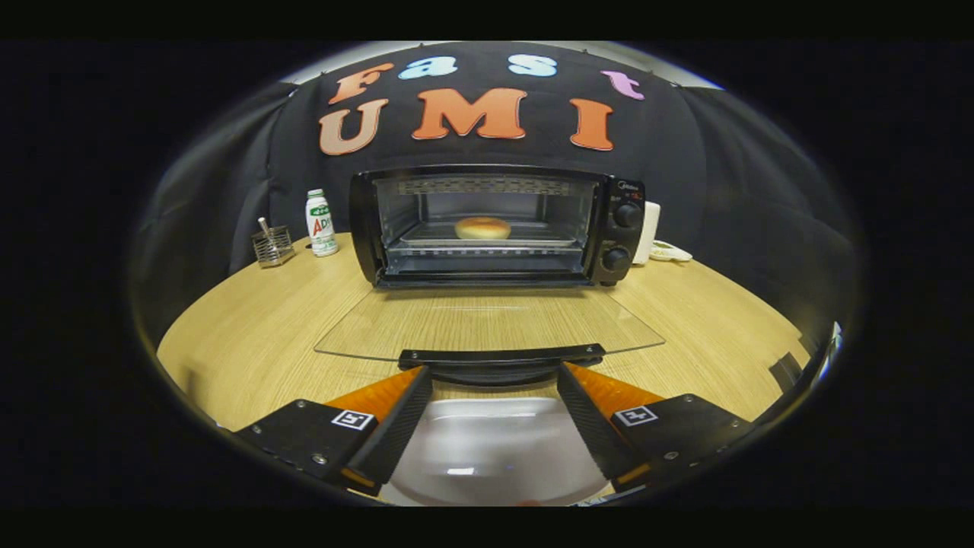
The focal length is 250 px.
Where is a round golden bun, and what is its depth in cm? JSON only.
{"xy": [482, 227], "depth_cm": 32.3}
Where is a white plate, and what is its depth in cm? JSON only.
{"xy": [494, 449], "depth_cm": 11.9}
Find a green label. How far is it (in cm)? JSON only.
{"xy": [320, 222], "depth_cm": 44.1}
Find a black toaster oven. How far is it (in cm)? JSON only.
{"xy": [616, 228], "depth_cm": 28.0}
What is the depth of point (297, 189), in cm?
75.3
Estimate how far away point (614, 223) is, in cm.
27.6
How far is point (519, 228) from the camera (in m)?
0.407
